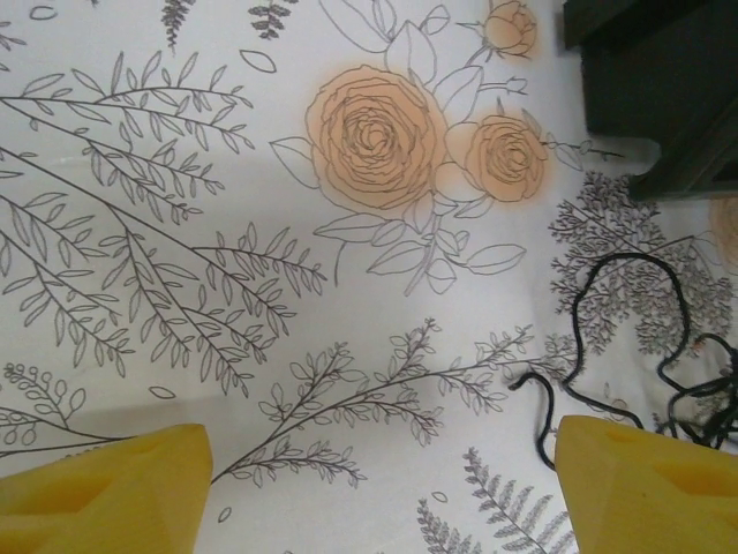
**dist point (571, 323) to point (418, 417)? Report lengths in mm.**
I'd say 58 mm.

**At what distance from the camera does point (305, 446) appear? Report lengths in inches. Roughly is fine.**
Around 5 in.

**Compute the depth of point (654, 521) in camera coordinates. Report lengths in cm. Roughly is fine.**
Approximately 6 cm.

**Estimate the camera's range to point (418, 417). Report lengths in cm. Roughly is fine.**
12 cm from the camera.

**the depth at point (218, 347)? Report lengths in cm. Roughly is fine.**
It's 11 cm away.

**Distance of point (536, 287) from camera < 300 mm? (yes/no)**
Yes.

